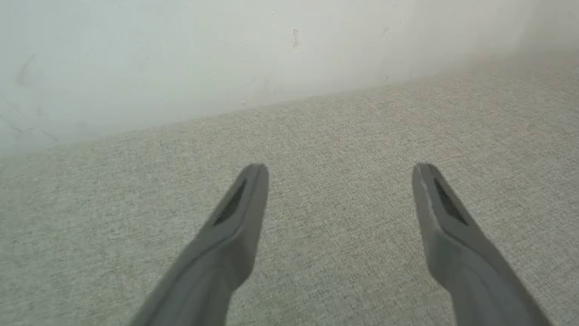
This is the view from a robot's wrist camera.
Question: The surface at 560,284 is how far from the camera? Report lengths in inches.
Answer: roughly 5.7 in

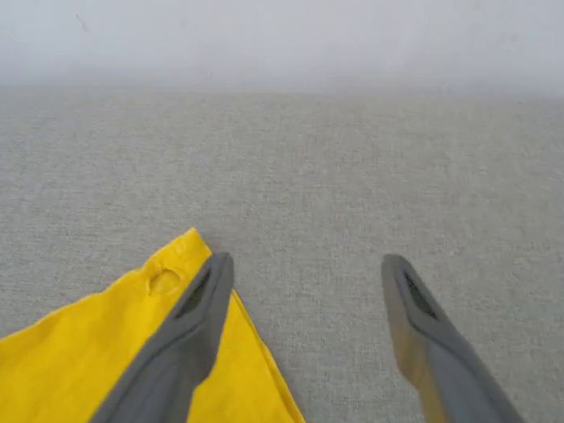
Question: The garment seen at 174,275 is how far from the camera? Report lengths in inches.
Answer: roughly 9.3 in

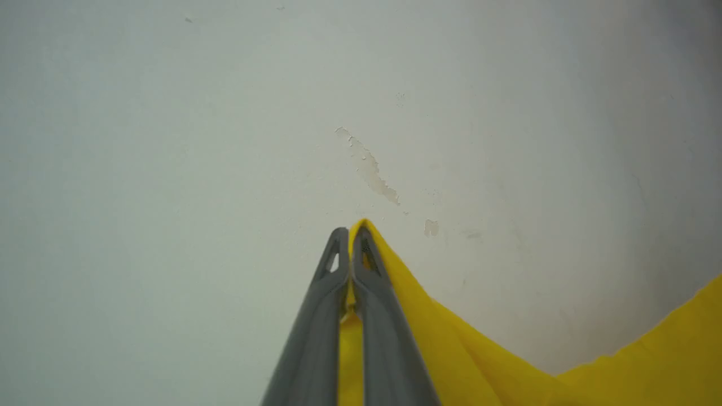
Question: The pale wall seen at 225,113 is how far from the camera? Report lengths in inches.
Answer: roughly 10.3 in

